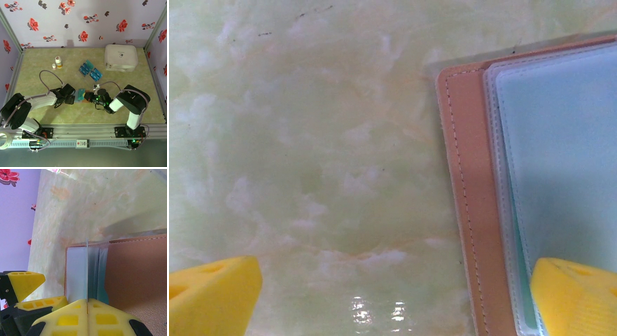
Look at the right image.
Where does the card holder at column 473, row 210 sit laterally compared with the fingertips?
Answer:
right: 2.9 cm
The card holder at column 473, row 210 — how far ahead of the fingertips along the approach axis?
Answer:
1.3 cm
